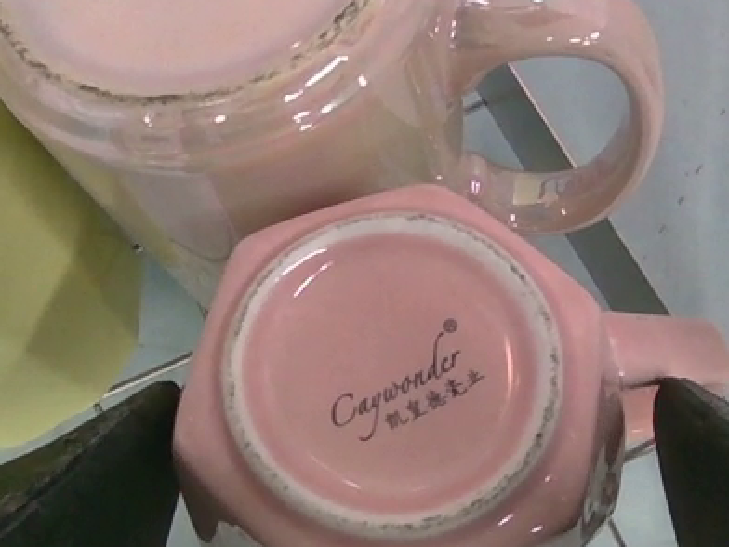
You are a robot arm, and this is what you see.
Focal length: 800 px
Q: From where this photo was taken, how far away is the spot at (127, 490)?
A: 9.3 cm.
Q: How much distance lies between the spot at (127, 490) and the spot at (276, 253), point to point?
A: 4.2 cm.
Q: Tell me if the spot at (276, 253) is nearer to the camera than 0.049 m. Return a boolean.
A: False
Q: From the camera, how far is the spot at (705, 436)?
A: 10.5 cm.
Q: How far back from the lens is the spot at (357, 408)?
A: 10.8 cm.
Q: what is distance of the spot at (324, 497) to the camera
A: 10.2 cm.
